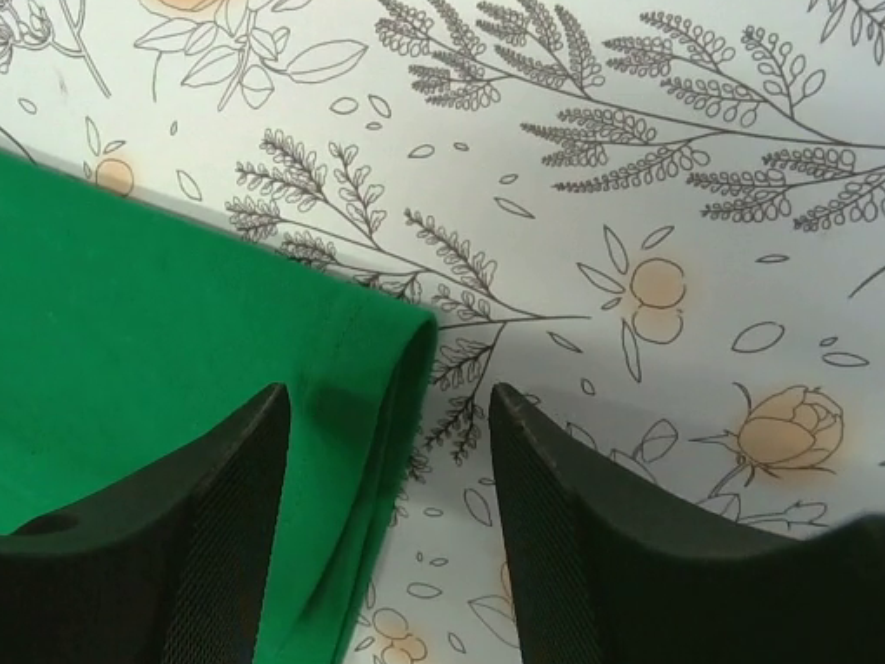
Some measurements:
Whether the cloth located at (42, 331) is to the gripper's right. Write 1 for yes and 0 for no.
0
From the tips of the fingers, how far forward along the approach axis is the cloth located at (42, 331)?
approximately 3.9 centimetres
